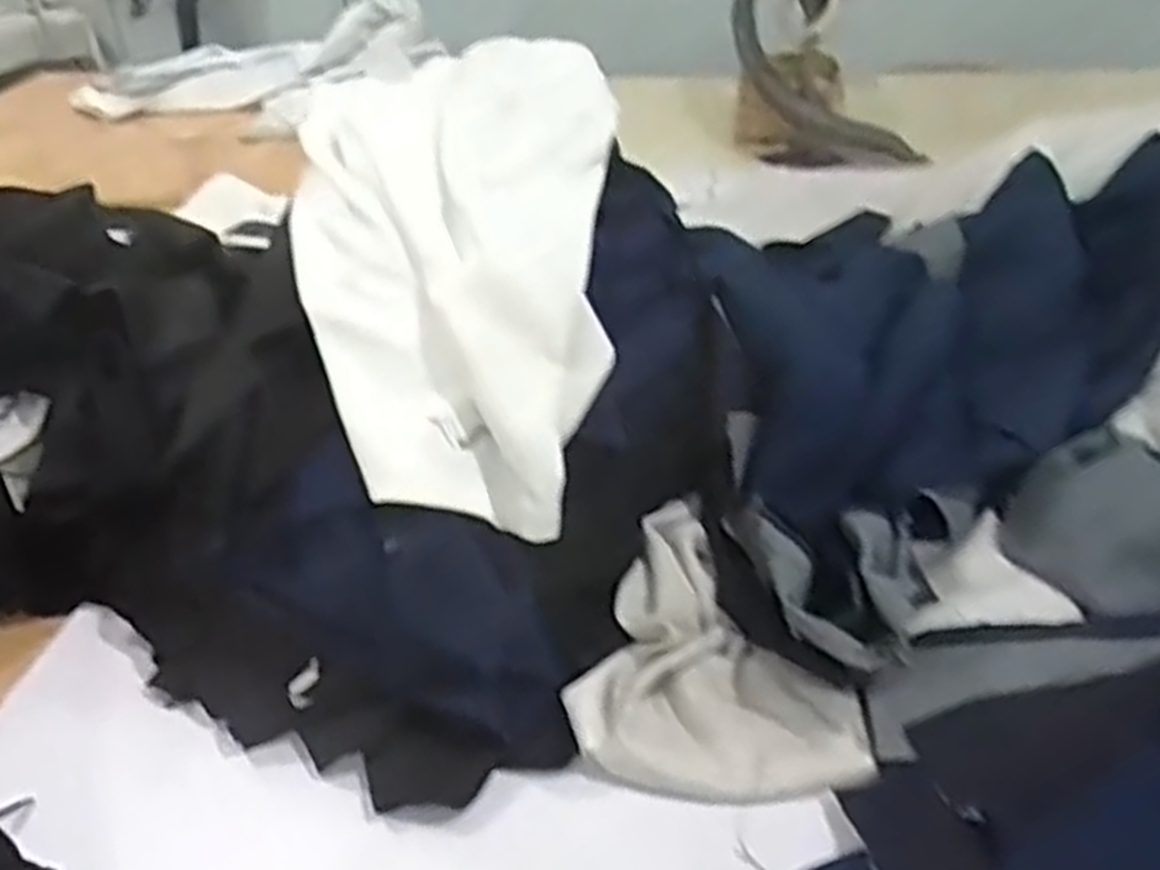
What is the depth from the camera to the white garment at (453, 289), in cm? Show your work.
Opposite edges: (512, 37), (502, 531)
Physical span across the view ~ 37.5 cm
Apparent span = sqrt((512 - 502)**2 + (531 - 37)**2) = 494 px
Focal length ~ 1060 px
Depth = focal length * physical span / apparent span = 1060 * 37.5 / 494 = 80.5 cm
